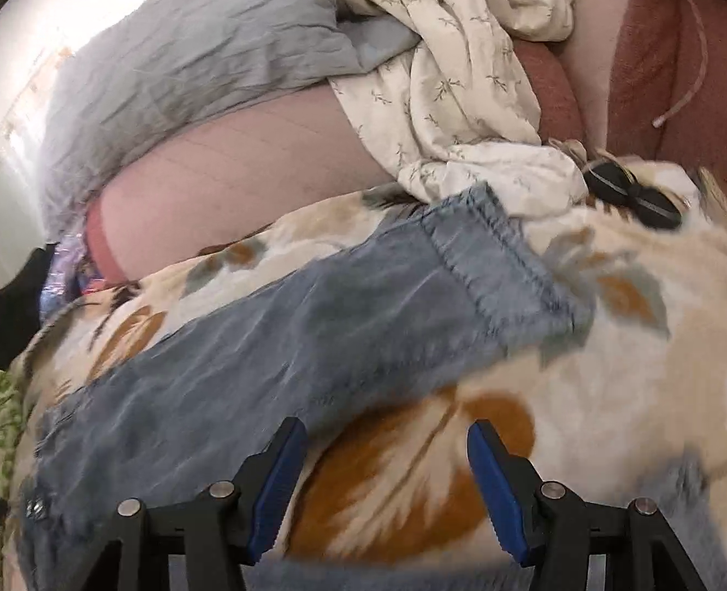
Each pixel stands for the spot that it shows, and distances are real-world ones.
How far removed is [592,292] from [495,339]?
9.4cm

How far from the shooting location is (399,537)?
150mm

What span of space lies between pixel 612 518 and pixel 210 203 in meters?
0.472

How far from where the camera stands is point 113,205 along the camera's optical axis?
1.330 feet

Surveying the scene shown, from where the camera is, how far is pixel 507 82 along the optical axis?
27.0 cm

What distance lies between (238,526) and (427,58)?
1.346 ft

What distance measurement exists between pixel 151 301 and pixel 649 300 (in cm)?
55.9

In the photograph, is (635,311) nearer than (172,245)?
Yes

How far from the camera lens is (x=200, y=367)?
275mm

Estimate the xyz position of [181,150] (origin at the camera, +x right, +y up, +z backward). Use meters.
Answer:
(-0.246, 0.202, -0.377)

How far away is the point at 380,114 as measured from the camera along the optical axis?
0.335 m

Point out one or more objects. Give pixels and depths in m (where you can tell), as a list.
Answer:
- leaf-print blanket [624,366]: 0.170 m
- grey pillow [187,60]
- crumpled cream sheet [460,76]: 0.286 m

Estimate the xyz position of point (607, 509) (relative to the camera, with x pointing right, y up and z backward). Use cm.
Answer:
(6.2, -5.3, -5.6)

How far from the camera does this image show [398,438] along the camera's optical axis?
191mm

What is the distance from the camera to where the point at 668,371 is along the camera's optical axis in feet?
0.505

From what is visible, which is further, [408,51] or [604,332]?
[408,51]

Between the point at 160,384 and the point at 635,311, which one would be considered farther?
the point at 160,384

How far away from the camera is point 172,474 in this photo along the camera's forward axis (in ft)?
0.638
